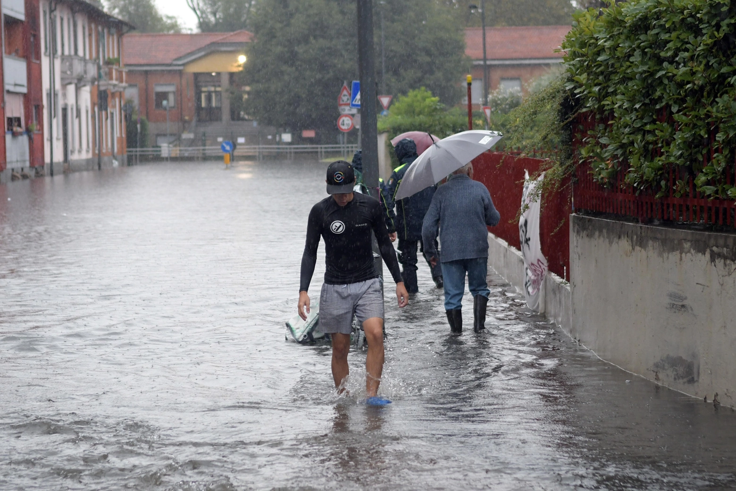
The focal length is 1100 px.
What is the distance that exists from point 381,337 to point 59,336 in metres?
3.62

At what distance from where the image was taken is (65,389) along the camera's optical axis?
282 inches

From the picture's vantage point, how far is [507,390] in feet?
23.1

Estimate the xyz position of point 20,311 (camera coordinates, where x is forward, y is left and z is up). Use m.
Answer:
(10.38, 3.29, -0.63)

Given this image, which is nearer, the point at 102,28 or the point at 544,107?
the point at 544,107

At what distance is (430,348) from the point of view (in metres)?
8.57

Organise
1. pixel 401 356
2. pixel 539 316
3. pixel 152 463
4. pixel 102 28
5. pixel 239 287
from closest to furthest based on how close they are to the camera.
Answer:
1. pixel 152 463
2. pixel 401 356
3. pixel 539 316
4. pixel 239 287
5. pixel 102 28

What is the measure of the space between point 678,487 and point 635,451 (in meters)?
0.61

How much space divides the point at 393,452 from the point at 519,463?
65 centimetres

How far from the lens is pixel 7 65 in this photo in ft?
137

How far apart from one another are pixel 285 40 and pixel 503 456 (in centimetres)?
6541

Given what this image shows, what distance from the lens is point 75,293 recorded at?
1152cm

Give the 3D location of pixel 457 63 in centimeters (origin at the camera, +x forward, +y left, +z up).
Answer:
(6994, -570, 1156)

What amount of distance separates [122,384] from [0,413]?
98cm

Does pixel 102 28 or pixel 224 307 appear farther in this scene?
pixel 102 28

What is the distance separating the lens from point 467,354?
27.2ft

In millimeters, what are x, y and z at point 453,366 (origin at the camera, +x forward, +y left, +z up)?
(7848, -612, -862)

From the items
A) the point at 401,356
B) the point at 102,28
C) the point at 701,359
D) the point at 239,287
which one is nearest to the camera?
the point at 701,359

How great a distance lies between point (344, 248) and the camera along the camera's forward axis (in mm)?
6652

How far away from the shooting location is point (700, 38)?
6402 millimetres

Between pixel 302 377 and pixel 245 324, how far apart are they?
229 cm

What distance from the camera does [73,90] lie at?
55.8 meters

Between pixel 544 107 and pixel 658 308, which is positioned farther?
pixel 544 107
